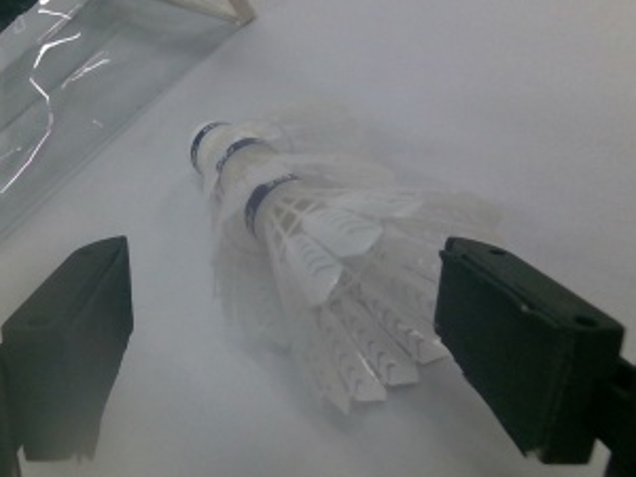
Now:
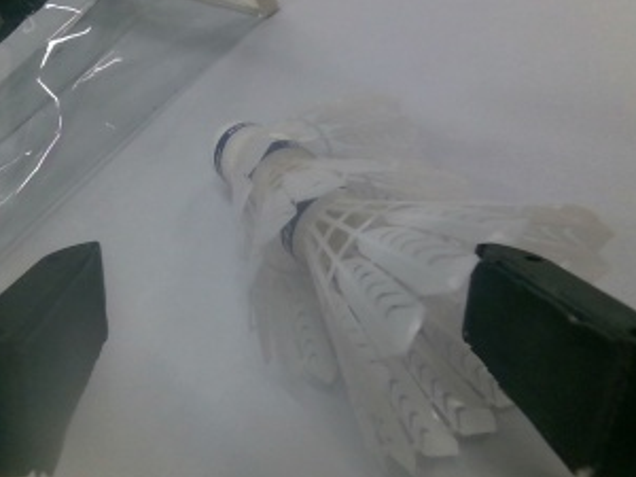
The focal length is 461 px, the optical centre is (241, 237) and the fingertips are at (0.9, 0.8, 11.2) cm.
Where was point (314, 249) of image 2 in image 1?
[271, 230]
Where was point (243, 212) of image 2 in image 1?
[213, 200]
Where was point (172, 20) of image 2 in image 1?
[157, 24]
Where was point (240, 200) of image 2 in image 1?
[208, 189]
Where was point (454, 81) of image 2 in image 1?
[404, 88]
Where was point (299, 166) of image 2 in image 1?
[261, 160]
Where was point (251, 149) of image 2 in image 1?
[221, 145]
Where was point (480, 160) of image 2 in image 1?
[420, 157]
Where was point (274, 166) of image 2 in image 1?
[241, 160]
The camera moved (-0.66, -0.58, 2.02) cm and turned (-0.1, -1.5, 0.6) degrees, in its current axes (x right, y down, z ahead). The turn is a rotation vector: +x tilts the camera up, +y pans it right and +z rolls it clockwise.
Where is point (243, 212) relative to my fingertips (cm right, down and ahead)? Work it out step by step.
Same point in image 1: (213, 200)
Lens distortion: small
With the camera's turn undone = (213, 200) rotated by (0.1, 1.5, -0.6) degrees = (225, 199)
Parallax in x = 225 - 243 = -18 px
Pixels from centre = 225 - 241 = -16 px
Depth = (focal length × move right - pixels from centre × move ahead) / parallax = (461 × (-0.66) - (-16) × 2.02) / (-18) = (-304.26 - (-32.32)) / (-18) = -271.94 / (-18) = 15.1 cm
Right of the camera = (x - centre x) × depth / focal length = (243 - 241) × 15.1 / 461 = 0.1 cm
Down from the camera = (y - centre y) × depth / focal length = (212 - 237) × 15.1 / 461 = -0.8 cm
Offset = (right, down, depth) - fingertips = (0.1, -0.8, 15.1) - (0.9, 0.8, 11.2) = (-0.8, -1.6, 3.9) cm
Between the fingers? no
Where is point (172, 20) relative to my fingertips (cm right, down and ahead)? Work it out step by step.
Same point in image 1: (157, 24)
Lens distortion: small
With the camera's turn undone = (157, 24) rotated by (0.1, 1.5, -0.6) degrees = (167, 25)
Parallax in x = 167 - 172 = -5 px, too small to triangulate
Depth ≈ 30.2 cm
Right of the camera ≈ -4.6 cm
Down from the camera ≈ -14.4 cm
Offset = (right, down, depth) - fingertips = (-4.6, -14.4, 30.2) - (0.9, 0.8, 11.2) = (-5.5, -15.2, 19.0) cm
Between the fingers? no
